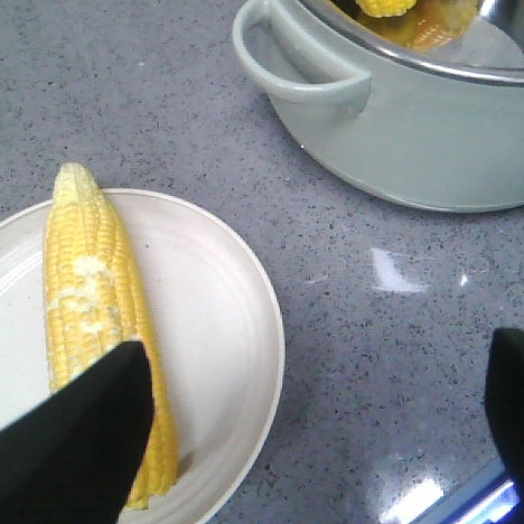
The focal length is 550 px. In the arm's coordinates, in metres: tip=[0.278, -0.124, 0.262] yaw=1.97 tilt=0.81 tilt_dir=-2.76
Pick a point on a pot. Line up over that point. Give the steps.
Pot: pixel (512, 114)
Where the gripper would land: (303, 439)
Offset right in the image ≈ 0.090 m
Offset up in the image ≈ 0.129 m
Image right, in the arm's axes = (cos(yaw), sin(yaw)) = (cos(1.97), sin(1.97)) = (-0.389, 0.921)
Image up, in the arm's axes = (-sin(yaw), cos(yaw)) = (-0.921, -0.389)
Move = offset right * image right + offset up * image up = 0.090 * (-0.389, 0.921) + 0.129 * (-0.921, -0.389) = (-0.154, 0.033) m
New position = tip + move = (0.278, -0.124) + (-0.154, 0.033) = (0.124, -0.091) m
Distance to move = sqrt((-0.154)^2 + 0.033^2) = 0.157 m
Lined up to begin with (within 0.02 m)? 0.157 >= 0.02, so no
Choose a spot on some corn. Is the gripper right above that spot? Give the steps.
Corn: pixel (96, 305)
Where the gripper would land: (303, 439)
Offset right in the image ≈ -0.103 m
Offset up in the image ≈ 0.057 m
Image right, in the arm's axes = (cos(yaw), sin(yaw)) = (cos(1.97), sin(1.97)) = (-0.389, 0.921)
Image up, in the arm's axes = (-sin(yaw), cos(yaw)) = (-0.921, -0.389)
Move = offset right * image right + offset up * image up = -0.103 * (-0.389, 0.921) + 0.057 * (-0.921, -0.389) = (-0.012, -0.117) m
New position = tip + move = (0.278, -0.124) + (-0.012, -0.117) = (0.266, -0.241) m
Distance to move = sqrt((-0.012)^2 + (-0.117)^2) = 0.118 m
Lined up (within 0.02 m)? 0.118 >= 0.02, so no
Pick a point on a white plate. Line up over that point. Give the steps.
White plate: pixel (213, 300)
Where the gripper would land: (303, 439)
Offset right in the image ≈ -0.053 m
Offset up in the image ≈ 0.075 m
Image right, in the arm's axes = (cos(yaw), sin(yaw)) = (cos(1.97), sin(1.97)) = (-0.389, 0.921)
Image up, in the arm's axes = (-sin(yaw), cos(yaw)) = (-0.921, -0.389)
Move = offset right * image right + offset up * image up = -0.053 * (-0.389, 0.921) + 0.075 * (-0.921, -0.389) = (-0.048, -0.078) m
New position = tip + move = (0.278, -0.124) + (-0.048, -0.078) = (0.230, -0.202) m
Distance to move = sqrt((-0.048)^2 + (-0.078)^2) = 0.092 m
Lined up to begin with (within 0.02 m)? 0.092 >= 0.02, so no
